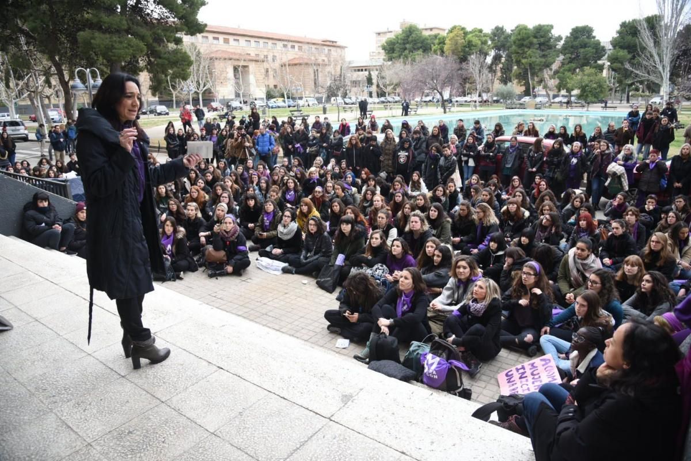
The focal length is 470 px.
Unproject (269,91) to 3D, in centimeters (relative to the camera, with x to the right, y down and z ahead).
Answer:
(-1146, -2081, 7081)

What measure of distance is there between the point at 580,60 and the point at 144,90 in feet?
168

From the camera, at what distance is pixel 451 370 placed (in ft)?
14.2

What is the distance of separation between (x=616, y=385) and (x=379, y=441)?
48.2 inches

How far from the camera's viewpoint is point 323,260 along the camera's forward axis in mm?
8164

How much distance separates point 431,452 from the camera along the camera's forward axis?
8.14 ft

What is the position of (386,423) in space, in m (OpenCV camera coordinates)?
(0.23, 1.12, 2.72)

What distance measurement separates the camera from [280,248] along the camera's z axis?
9.07 m

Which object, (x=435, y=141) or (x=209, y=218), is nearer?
(x=209, y=218)

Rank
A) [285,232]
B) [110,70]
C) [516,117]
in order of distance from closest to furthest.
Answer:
[285,232] < [110,70] < [516,117]

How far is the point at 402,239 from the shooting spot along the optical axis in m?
7.14

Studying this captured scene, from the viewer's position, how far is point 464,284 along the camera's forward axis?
582cm

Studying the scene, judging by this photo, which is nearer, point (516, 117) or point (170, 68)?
point (170, 68)

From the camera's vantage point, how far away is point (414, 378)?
4.39m

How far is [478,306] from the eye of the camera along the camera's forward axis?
5316 millimetres

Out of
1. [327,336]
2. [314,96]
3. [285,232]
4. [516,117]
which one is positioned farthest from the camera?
[314,96]

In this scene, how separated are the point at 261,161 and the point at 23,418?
11.1m

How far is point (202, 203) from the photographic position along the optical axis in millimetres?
10406

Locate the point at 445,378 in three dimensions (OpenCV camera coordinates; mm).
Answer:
(920, 1357, 4312)

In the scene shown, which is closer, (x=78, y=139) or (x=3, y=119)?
(x=78, y=139)

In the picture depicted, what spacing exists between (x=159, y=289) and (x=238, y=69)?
78.6m

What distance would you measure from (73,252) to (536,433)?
8.61 meters

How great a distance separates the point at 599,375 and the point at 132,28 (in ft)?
79.5
